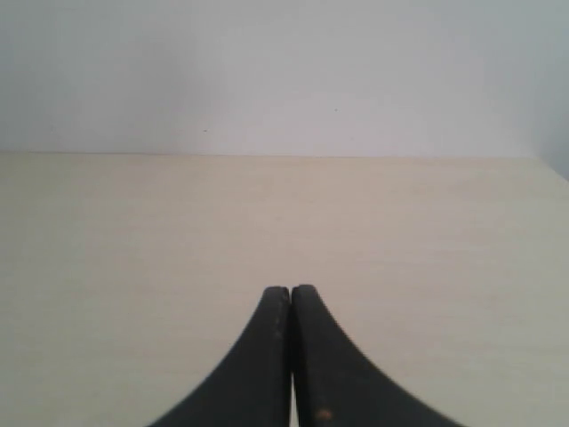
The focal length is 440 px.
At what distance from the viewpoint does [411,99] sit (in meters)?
0.668

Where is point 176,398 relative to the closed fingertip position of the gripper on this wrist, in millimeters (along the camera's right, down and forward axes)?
(-80, 116, 207)

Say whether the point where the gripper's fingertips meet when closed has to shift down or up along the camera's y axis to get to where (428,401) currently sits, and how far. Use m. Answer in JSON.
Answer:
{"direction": "down", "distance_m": 0.119}

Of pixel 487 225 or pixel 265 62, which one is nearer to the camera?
pixel 487 225

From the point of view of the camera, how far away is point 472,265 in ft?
1.558

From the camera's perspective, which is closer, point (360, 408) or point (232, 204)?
point (360, 408)

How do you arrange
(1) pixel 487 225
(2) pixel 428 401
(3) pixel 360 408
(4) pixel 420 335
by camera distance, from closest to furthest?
(3) pixel 360 408, (2) pixel 428 401, (4) pixel 420 335, (1) pixel 487 225

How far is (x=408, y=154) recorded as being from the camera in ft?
2.364

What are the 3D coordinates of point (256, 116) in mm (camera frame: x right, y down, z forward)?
(-42, -123, 686)

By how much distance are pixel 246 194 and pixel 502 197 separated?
35.8 cm

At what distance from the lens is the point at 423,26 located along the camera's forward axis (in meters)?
0.612

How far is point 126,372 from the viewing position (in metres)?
0.345

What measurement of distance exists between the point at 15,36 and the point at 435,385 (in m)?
0.680

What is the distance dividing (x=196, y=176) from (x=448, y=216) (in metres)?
0.354

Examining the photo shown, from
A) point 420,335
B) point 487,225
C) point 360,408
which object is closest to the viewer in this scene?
point 360,408

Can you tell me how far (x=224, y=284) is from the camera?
438 mm

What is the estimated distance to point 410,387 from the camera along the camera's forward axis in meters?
0.337

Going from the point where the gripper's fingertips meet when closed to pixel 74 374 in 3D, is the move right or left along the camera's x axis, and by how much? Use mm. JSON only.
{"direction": "left", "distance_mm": 163}

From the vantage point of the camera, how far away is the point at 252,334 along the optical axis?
9.0 cm

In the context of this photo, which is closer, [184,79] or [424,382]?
[424,382]

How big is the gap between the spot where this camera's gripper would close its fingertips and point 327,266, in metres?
0.352

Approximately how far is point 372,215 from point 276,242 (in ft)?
0.449

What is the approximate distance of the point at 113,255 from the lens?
1.548ft

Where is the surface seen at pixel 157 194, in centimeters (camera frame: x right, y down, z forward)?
(-17.0, -0.1, 59.6)

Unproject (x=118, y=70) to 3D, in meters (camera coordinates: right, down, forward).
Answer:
(-0.241, -0.183, 0.648)

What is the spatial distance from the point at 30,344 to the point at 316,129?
48.0 centimetres

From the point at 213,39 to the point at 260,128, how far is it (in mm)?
149
